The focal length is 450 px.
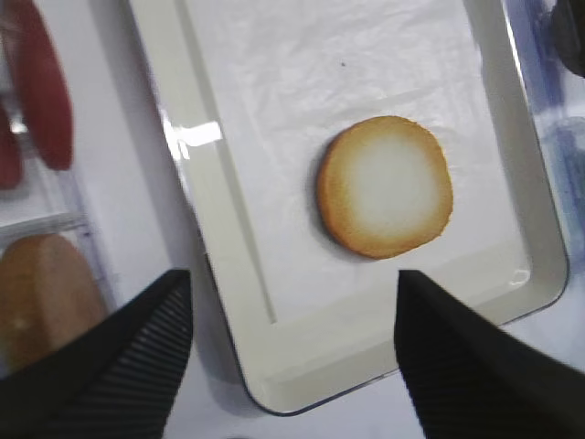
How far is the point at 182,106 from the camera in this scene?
0.912 ft

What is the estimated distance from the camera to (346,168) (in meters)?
0.292

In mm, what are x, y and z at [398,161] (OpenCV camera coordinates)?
(70, -25, 301)

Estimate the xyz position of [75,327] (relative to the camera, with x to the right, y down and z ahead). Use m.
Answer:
(-0.096, 0.057, 0.199)

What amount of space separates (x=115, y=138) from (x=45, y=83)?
0.083 metres

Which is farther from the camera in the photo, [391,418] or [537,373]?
[391,418]

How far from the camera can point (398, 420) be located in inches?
12.62

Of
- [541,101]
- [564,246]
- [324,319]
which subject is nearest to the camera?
[324,319]

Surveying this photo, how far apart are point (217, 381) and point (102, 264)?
0.103m

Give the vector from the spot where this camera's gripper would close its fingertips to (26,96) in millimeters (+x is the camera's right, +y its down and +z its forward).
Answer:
(-123, -74, 85)

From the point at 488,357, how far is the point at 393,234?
0.228 metres

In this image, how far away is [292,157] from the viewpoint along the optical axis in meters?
0.298

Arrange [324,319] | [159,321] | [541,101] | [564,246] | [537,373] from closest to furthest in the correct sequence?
[537,373], [159,321], [324,319], [564,246], [541,101]

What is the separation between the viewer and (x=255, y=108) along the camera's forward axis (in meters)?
0.291

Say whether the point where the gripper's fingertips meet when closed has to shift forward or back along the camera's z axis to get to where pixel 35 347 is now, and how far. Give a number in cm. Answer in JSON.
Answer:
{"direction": "forward", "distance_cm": 5.0}

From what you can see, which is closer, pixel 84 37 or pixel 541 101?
pixel 84 37

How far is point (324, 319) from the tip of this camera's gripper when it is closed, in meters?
0.192

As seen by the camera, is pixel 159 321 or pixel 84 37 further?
pixel 84 37

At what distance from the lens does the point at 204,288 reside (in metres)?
0.286

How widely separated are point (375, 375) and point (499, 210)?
154 millimetres

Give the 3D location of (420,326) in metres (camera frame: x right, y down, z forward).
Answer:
(0.028, 0.029, 0.100)

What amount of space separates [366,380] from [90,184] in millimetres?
219

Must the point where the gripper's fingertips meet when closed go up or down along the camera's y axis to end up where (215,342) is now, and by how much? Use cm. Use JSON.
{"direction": "down", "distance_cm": 6.4}

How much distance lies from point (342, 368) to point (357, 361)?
0.040 ft

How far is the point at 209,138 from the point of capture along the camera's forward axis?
0.929 feet

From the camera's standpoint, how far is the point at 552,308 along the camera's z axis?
357 millimetres

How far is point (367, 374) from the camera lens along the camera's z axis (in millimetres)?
311
